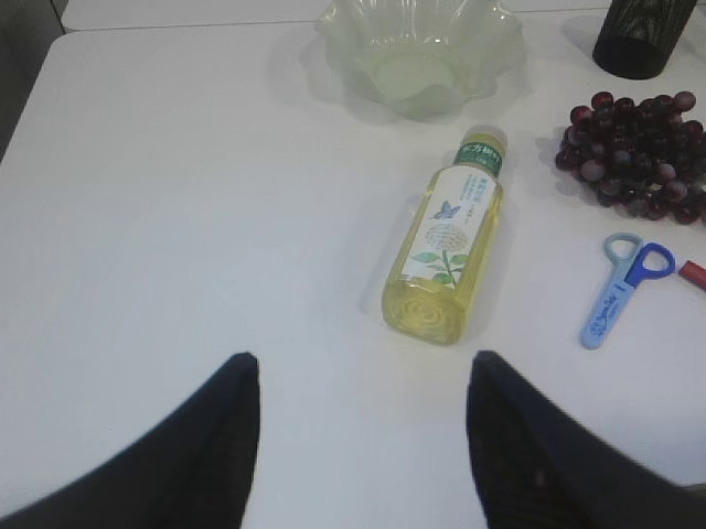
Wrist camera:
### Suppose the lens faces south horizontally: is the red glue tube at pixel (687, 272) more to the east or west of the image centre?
west

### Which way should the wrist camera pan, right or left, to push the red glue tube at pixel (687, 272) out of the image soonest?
left

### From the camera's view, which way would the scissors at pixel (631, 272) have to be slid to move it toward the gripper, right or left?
left

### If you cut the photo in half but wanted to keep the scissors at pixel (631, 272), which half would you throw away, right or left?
left

